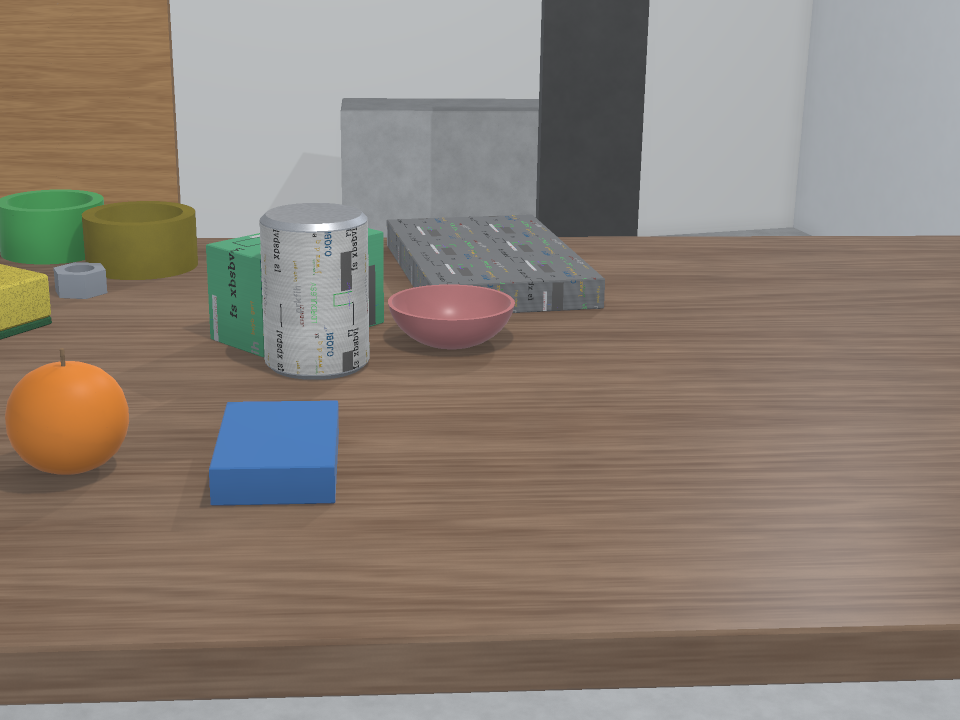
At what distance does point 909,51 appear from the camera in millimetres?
4599

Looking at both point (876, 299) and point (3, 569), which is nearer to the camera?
point (3, 569)

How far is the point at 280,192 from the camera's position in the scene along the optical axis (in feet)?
15.61

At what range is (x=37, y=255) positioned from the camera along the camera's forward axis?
1.24 meters

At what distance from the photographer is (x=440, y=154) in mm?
4212

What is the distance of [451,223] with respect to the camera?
1.31 meters

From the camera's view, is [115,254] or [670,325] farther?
[115,254]

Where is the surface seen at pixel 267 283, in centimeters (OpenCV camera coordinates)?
(-14.5, -5.2, 95.6)

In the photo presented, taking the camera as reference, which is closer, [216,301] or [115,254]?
[216,301]

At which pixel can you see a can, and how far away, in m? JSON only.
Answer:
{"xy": [315, 290], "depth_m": 0.942}

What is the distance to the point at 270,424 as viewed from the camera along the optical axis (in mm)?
823

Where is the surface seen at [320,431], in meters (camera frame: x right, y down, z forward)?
(-0.093, 0.042, 0.814)

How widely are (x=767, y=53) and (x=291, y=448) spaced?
4.66 m

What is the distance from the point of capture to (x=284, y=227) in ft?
3.06

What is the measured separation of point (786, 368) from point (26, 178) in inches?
123.21

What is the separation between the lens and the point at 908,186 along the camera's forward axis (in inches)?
183.74

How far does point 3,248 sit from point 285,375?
1.399 feet

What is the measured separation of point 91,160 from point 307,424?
10.219ft
